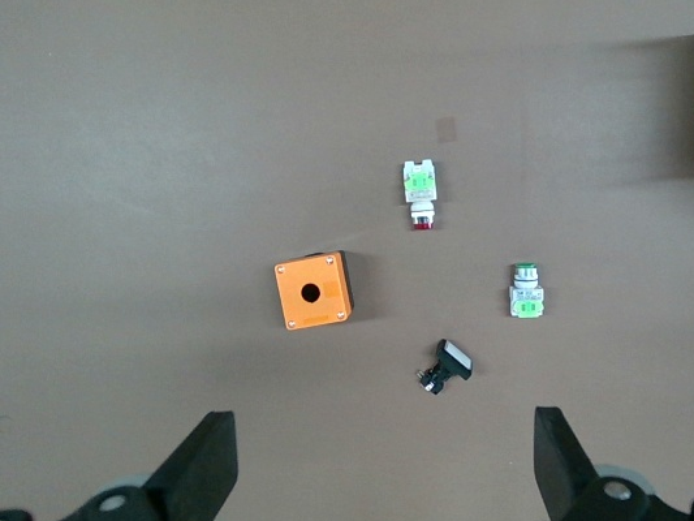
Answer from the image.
From this vantage point, how far off is the orange box at (x=313, y=291)? Reply in plain English.
Answer: About 581mm.
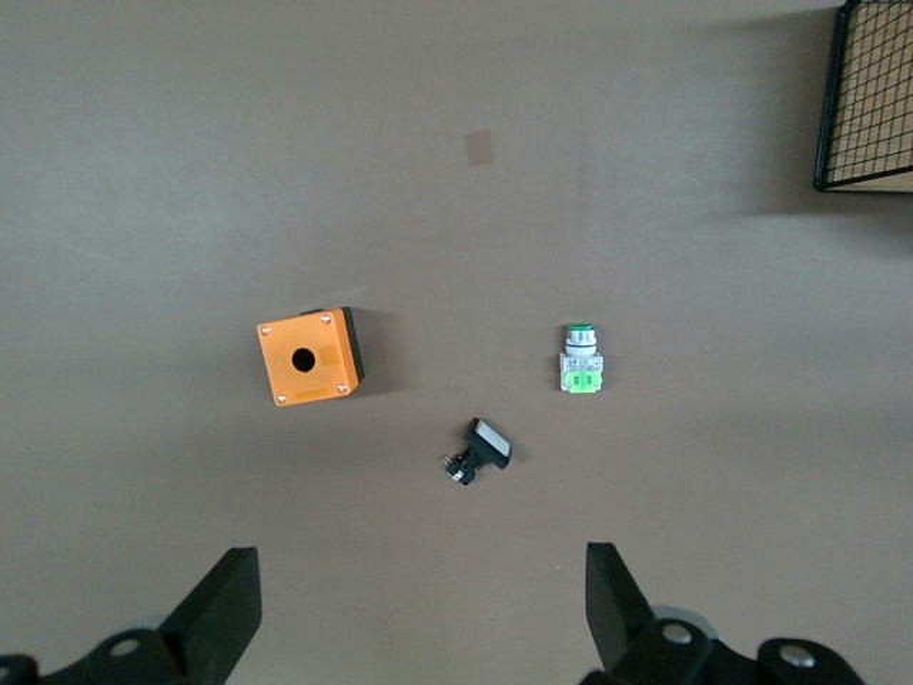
From this vantage point, how far off is the green-and-white switch at (x=578, y=358)? Reply in plain English.
Answer: About 524mm.
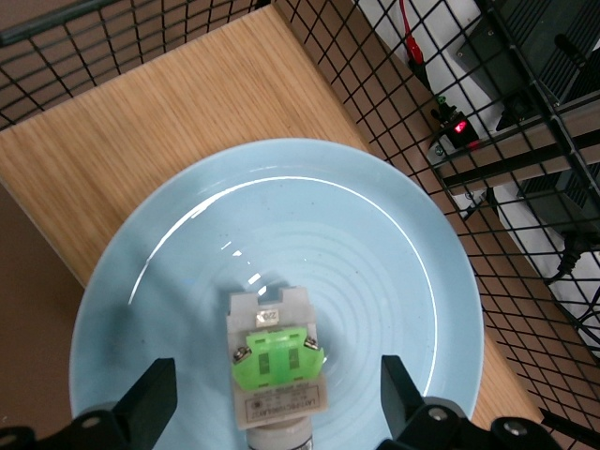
From this vantage point, how far off is the red button at (x=274, y=369)? Reply in plain English.
Answer: About 141mm.
